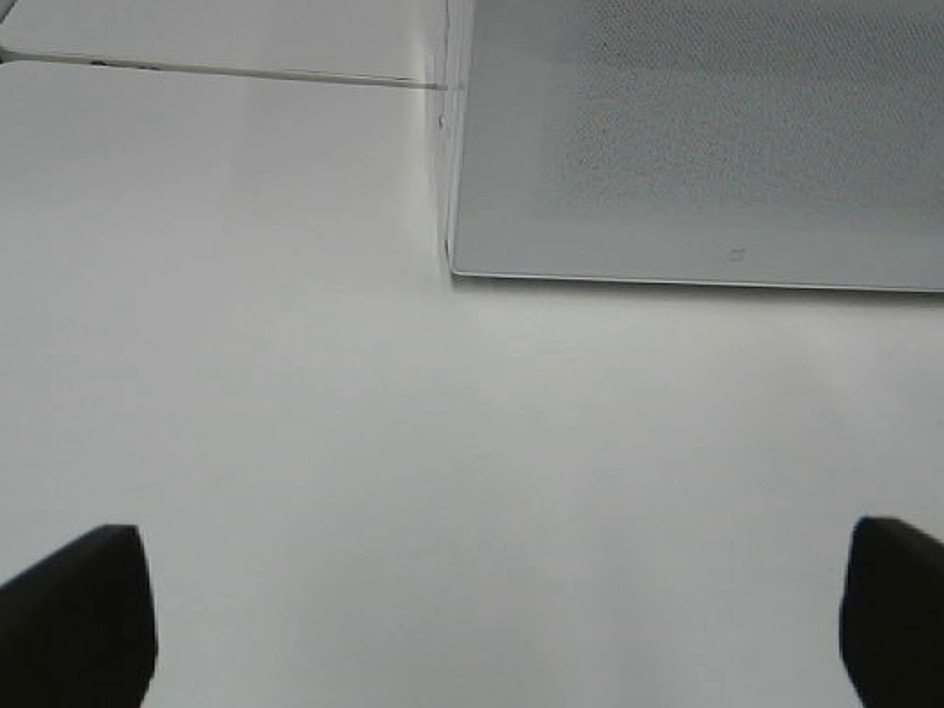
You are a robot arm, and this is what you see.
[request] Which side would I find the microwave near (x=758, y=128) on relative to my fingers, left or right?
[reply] right
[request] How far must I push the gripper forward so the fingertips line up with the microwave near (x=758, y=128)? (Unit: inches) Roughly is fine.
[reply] 14
